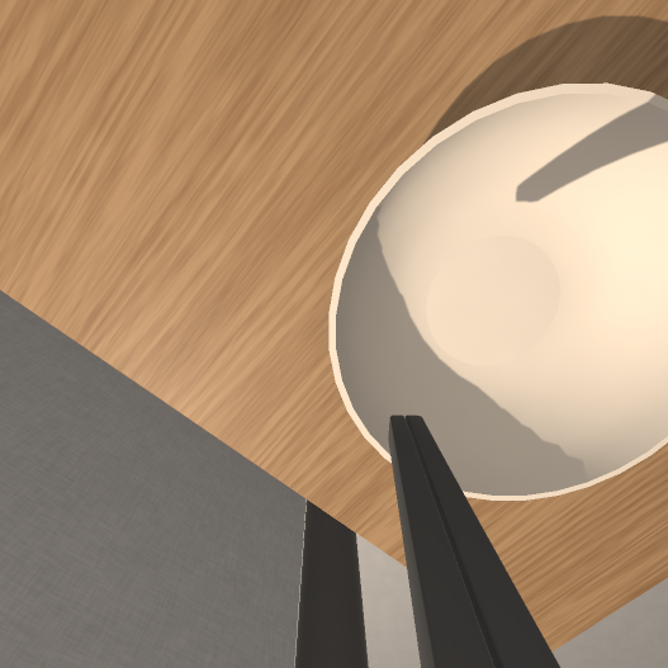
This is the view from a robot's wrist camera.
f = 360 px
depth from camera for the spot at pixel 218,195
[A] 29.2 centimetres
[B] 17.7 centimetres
B

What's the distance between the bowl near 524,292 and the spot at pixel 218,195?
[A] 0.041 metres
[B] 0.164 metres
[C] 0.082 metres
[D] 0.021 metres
B

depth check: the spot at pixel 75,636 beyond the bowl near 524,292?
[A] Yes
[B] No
A

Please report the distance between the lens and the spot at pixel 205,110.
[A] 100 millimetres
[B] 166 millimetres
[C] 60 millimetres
B

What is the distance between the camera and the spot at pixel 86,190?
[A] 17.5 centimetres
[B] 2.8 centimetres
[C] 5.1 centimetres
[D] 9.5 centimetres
A

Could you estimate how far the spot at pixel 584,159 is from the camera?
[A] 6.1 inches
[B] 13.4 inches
A

